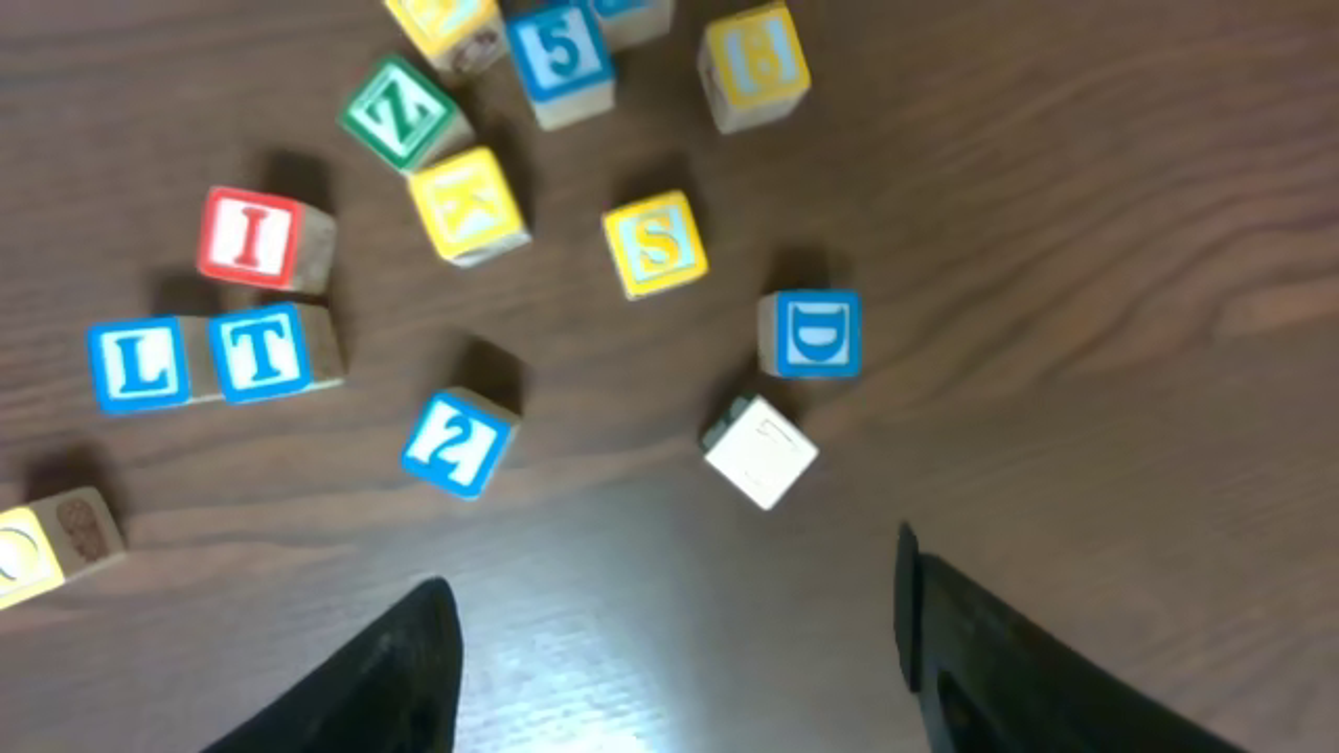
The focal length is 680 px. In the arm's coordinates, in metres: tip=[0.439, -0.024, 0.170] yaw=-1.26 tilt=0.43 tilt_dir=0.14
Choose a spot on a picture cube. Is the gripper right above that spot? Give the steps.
Picture cube: at (452, 452)
Going straight down, the gripper lands at: (631, 457)
Gap right in the picture ≈ -0.063 m
Gap up in the picture ≈ 0.006 m
Picture right, in the arm's axes = (cos(yaw), sin(yaw)) = (cos(-1.26), sin(-1.26)) = (0.306, -0.952)
Picture up, in the arm's axes = (-sin(yaw), cos(yaw)) = (0.952, 0.306)
Move = gap right · picture right + gap up · picture up = -0.063 · (0.306, -0.952) + 0.006 · (0.952, 0.306) = (-0.014, 0.062) m
New position = tip + move = (0.439, -0.024) + (-0.014, 0.062) = (0.425, 0.038) m
Length of the move = √((-0.014)² + 0.062²) = 0.064 m
Lined up (within 0.02 m)? 0.064 ≥ 0.02, so no
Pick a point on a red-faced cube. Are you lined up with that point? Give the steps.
Red-faced cube: at (266, 237)
Going straight down, the gripper lands at: (631, 457)
Gap right in the picture ≈ -0.125 m
Gap up in the picture ≈ 0.080 m
Picture right, in the arm's axes = (cos(yaw), sin(yaw)) = (cos(-1.26), sin(-1.26)) = (0.306, -0.952)
Picture up, in the arm's axes = (-sin(yaw), cos(yaw)) = (0.952, 0.306)
Move = gap right · picture right + gap up · picture up = -0.125 · (0.306, -0.952) + 0.080 · (0.952, 0.306) = (0.038, 0.143) m
New position = tip + move = (0.439, -0.024) + (0.038, 0.143) = (0.477, 0.119) m
Length of the move = √(0.038² + 0.143²) = 0.148 m
Lined up (within 0.02 m)? 0.148 ≥ 0.02, so no
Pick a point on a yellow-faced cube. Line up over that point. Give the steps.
Yellow-faced cube: at (657, 252)
Going straight down, the gripper lands at: (631, 457)
Gap right in the picture ≈ 0.009 m
Gap up in the picture ≈ 0.077 m
Picture right, in the arm's axes = (cos(yaw), sin(yaw)) = (cos(-1.26), sin(-1.26)) = (0.306, -0.952)
Picture up, in the arm's axes = (-sin(yaw), cos(yaw)) = (0.952, 0.306)
Move = gap right · picture right + gap up · picture up = 0.009 · (0.306, -0.952) + 0.077 · (0.952, 0.306) = (0.076, 0.015) m
New position = tip + move = (0.439, -0.024) + (0.076, 0.015) = (0.515, -0.009) m
Length of the move = √(0.076² + 0.015²) = 0.077 m
Lined up already (within 0.02 m)? 0.077 ≥ 0.02, so no
